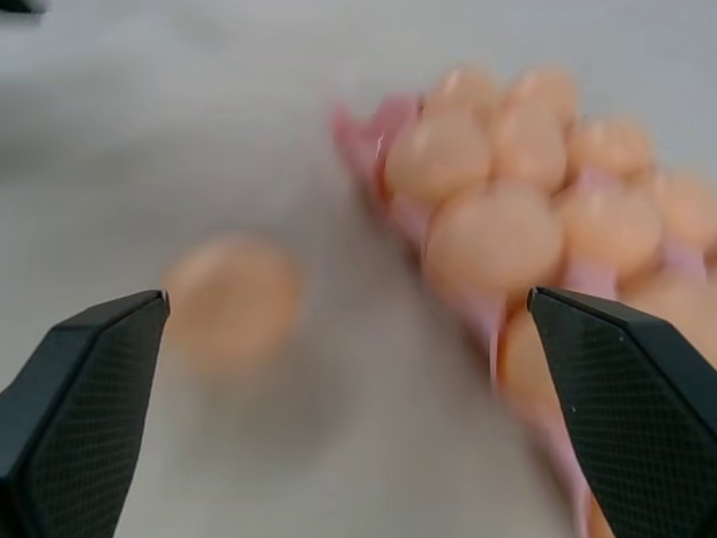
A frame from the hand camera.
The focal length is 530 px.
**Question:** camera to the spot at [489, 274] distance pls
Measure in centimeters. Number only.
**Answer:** 18.8

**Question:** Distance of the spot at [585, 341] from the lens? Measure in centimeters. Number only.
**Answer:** 8.6

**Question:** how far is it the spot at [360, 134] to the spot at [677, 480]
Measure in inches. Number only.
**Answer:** 8.3

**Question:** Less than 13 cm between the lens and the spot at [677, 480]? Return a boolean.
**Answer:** True

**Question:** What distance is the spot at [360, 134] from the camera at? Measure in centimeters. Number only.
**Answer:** 25.1

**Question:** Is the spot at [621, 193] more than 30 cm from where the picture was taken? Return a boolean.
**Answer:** False

